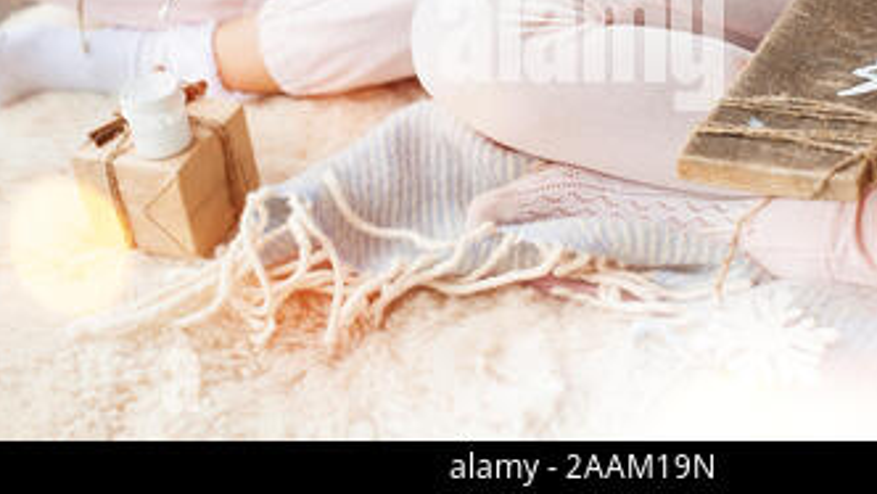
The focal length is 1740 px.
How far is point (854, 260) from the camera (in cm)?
102.4
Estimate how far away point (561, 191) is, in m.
1.09
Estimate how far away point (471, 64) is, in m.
1.07
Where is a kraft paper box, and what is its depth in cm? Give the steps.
Pixel: (175, 183)
Edge pixels: (85, 207), (254, 162)
Apparent span = √((254 − 85)² + (207 − 162)²) = 175 px
Actual span ≈ 10.9 cm
Distance from the camera = focal length × actual span / apparent span = 1740 × 10.9 / 175 = 108.4 cm
